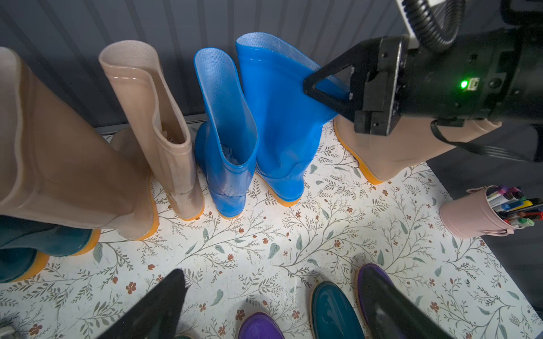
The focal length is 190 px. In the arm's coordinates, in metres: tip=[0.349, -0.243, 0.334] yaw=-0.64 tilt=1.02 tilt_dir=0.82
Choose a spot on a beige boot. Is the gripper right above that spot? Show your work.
Beige boot: pixel (129, 59)
Going straight down, the gripper lands at: (240, 286)
Offset right in the picture: about -0.154 m
Offset up in the picture: about 0.204 m
Picture right, in the arm's axes = (cos(yaw), sin(yaw)) = (cos(-0.64), sin(-0.64)) = (0.802, -0.597)
Picture up, in the arm's axes = (-sin(yaw), cos(yaw)) = (0.597, 0.802)
Move = offset right * picture right + offset up * picture up = -0.154 * (0.802, -0.597) + 0.204 * (0.597, 0.802) = (-0.002, 0.256) m
Goal = tip + move = (0.349, -0.243) + (-0.002, 0.256) = (0.347, 0.013) m
Length of the move = sqrt((-0.002)^2 + 0.256^2) = 0.256 m
Lined up (within 0.02 m)? 0.256 >= 0.02, so no
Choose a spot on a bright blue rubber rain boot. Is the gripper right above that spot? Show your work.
Bright blue rubber rain boot: pixel (291, 117)
Going straight down, the gripper lands at: (240, 286)
Offset right in the picture: about 0.041 m
Offset up in the picture: about 0.185 m
Picture right, in the arm's axes = (cos(yaw), sin(yaw)) = (cos(-0.64), sin(-0.64)) = (0.802, -0.597)
Picture up, in the arm's axes = (-sin(yaw), cos(yaw)) = (0.597, 0.802)
Move = offset right * picture right + offset up * picture up = 0.041 * (0.802, -0.597) + 0.185 * (0.597, 0.802) = (0.143, 0.124) m
Goal = tip + move = (0.349, -0.243) + (0.143, 0.124) = (0.492, -0.119) m
Length of the move = sqrt(0.143^2 + 0.124^2) = 0.189 m
Lined up (within 0.02 m)? 0.189 >= 0.02, so no
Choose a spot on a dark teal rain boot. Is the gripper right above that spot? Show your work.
Dark teal rain boot: pixel (334, 320)
Going straight down, the gripper lands at: (240, 286)
Offset right in the picture: about 0.162 m
Offset up in the picture: about -0.047 m
Picture right, in the arm's axes = (cos(yaw), sin(yaw)) = (cos(-0.64), sin(-0.64)) = (0.802, -0.597)
Picture up, in the arm's axes = (-sin(yaw), cos(yaw)) = (0.597, 0.802)
Move = offset right * picture right + offset up * picture up = 0.162 * (0.802, -0.597) + (-0.047) * (0.597, 0.802) = (0.102, -0.134) m
Goal = tip + move = (0.349, -0.243) + (0.102, -0.134) = (0.451, -0.377) m
Length of the move = sqrt(0.102^2 + (-0.134)^2) = 0.168 m
Lined up (within 0.02 m)? 0.168 >= 0.02, so no
